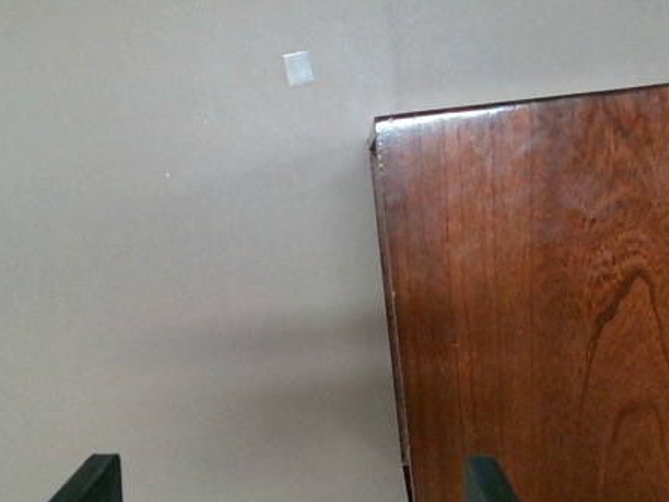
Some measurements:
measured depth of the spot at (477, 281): 37.4 cm
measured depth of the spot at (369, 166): 57.2 cm
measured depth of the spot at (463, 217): 36.9 cm
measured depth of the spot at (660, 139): 36.1 cm
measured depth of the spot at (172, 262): 58.8 cm
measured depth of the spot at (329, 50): 56.0 cm
